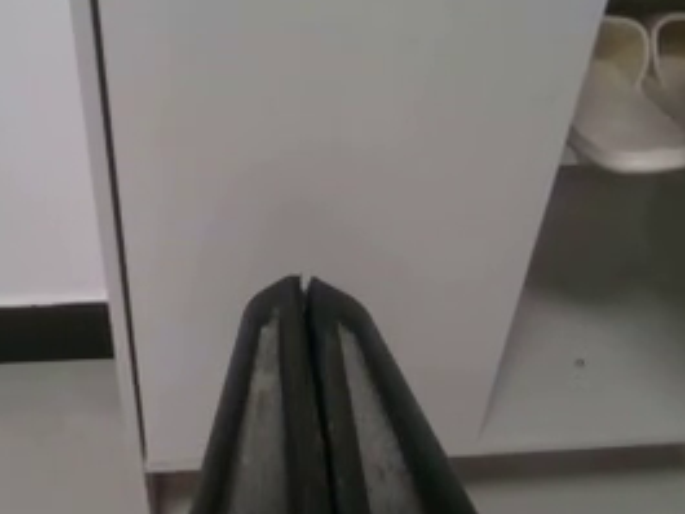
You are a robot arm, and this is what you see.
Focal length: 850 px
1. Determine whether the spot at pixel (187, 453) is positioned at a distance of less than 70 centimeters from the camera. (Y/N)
Y.
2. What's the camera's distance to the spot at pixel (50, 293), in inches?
31.7 inches.
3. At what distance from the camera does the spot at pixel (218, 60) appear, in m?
0.407 meters.
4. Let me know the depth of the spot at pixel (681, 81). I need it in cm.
62.7 centimeters.
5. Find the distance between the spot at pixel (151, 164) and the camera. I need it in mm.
429 millimeters.
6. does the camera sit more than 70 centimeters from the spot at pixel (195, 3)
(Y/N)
N.
